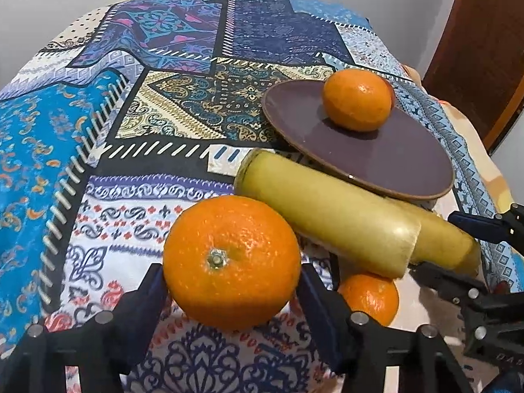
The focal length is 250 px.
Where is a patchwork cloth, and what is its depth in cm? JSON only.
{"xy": [58, 197], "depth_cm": 13.2}
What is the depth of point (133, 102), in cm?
21.0
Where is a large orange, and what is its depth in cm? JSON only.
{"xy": [231, 252], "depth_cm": 9.5}
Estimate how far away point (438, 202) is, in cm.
17.4
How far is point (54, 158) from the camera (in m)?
0.161
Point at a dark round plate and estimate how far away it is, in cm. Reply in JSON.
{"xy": [397, 160], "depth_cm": 19.3}
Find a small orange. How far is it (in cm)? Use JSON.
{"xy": [374, 295], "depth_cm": 10.5}
